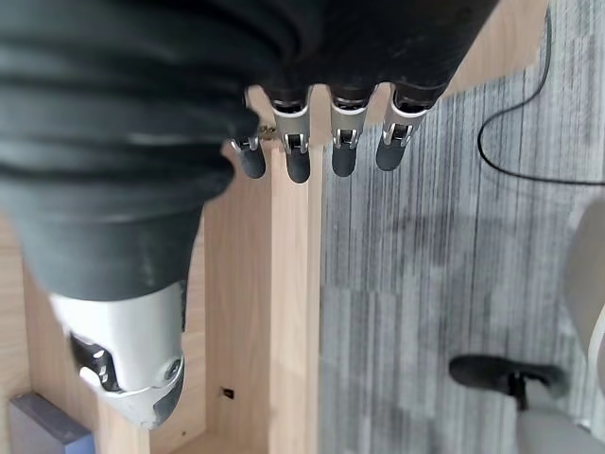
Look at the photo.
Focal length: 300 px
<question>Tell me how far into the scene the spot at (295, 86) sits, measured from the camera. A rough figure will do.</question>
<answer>roughly 8 cm</answer>
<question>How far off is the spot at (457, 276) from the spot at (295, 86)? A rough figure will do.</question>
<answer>roughly 62 cm</answer>
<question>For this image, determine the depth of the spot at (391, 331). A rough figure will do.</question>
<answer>roughly 66 cm</answer>
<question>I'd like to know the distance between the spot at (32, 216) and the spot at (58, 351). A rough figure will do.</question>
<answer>roughly 62 cm</answer>
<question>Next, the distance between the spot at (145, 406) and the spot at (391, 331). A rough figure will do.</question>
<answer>roughly 67 cm</answer>
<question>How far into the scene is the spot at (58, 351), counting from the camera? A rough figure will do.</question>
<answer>roughly 51 cm</answer>
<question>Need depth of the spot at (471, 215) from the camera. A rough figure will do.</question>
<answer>roughly 57 cm</answer>
